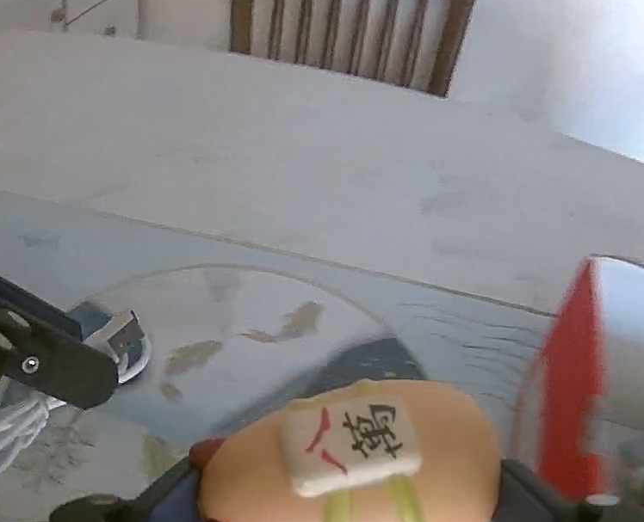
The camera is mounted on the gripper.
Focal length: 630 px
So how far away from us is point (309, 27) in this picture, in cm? 120.5
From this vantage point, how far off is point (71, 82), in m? 0.605
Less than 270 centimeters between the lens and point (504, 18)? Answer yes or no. Yes
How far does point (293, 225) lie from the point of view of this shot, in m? 0.461
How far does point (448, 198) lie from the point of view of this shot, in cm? 51.3
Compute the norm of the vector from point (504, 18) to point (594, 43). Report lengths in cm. 18.7
